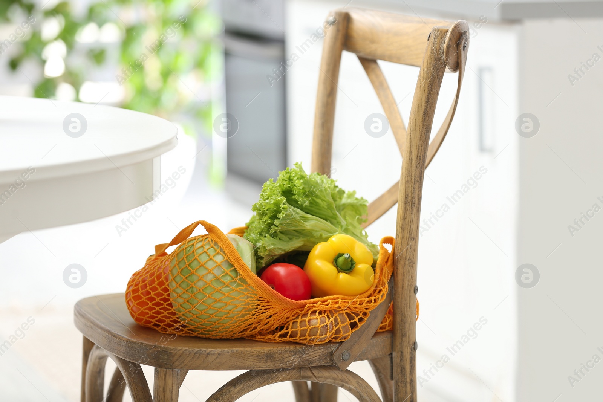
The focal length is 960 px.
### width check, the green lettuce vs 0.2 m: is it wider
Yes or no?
No

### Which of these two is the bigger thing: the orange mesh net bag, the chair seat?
That would be the chair seat.

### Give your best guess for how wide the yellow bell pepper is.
I'd estimate 0.09 m.

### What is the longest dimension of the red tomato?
Roughly 0.07 m.

